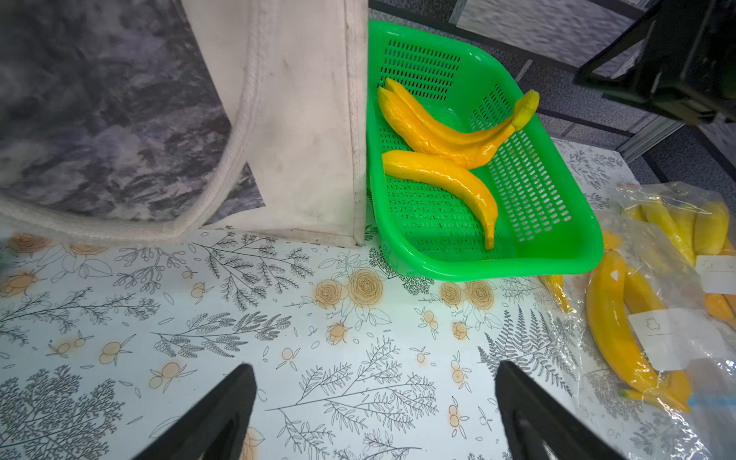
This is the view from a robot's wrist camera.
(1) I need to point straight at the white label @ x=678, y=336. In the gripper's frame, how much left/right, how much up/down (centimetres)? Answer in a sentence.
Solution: Shift 32.4 cm right and 13.1 cm down.
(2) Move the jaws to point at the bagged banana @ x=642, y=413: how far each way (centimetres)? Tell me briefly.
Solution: Approximately 32.0 cm right and 23.3 cm down.
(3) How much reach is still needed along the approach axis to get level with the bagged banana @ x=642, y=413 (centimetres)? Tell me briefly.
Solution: 11.7 cm more.
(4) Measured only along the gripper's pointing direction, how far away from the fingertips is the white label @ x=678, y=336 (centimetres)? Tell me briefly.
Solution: 13.2 cm or so.
